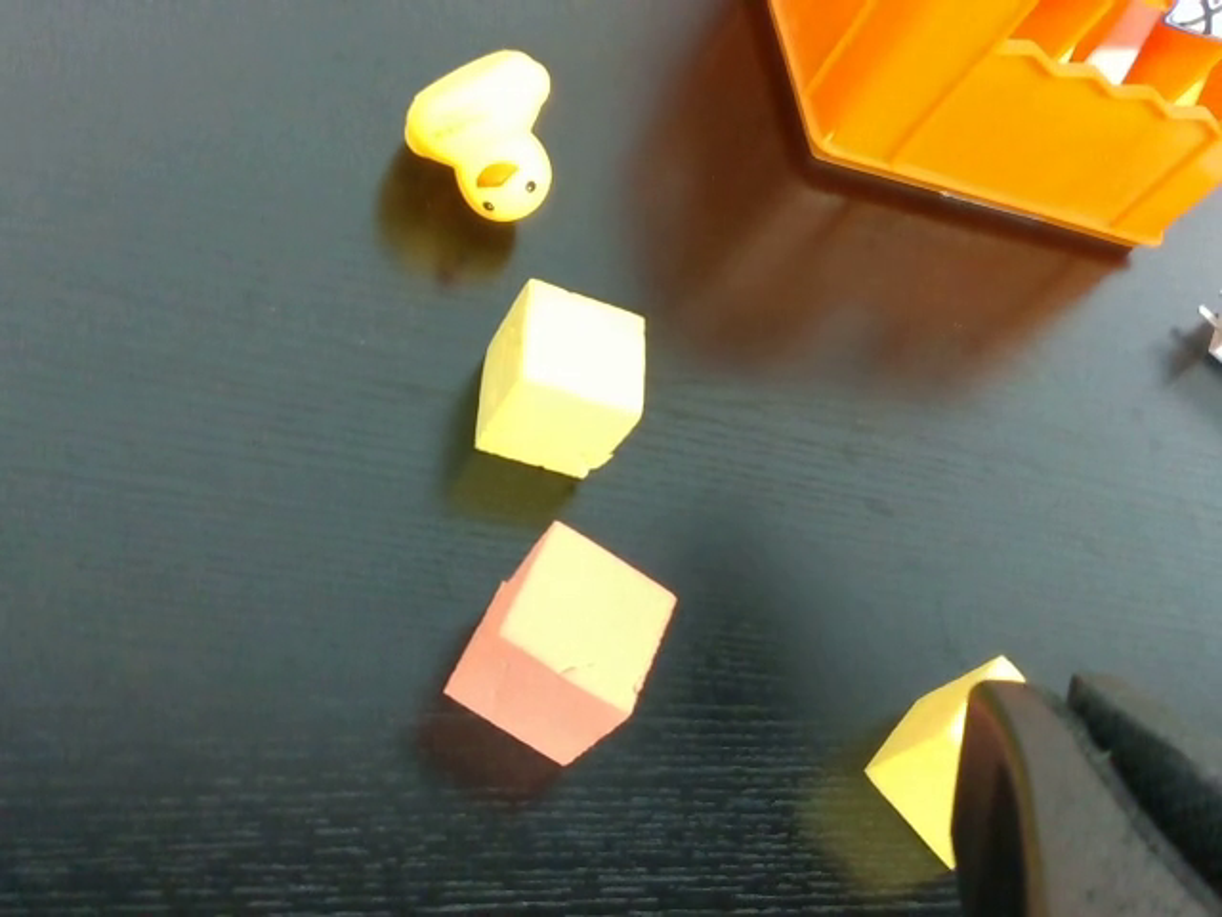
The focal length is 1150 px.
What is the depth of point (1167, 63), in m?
0.498
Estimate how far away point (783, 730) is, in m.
0.330
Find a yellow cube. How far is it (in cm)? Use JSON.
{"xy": [562, 386], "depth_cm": 30.9}
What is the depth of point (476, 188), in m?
0.367
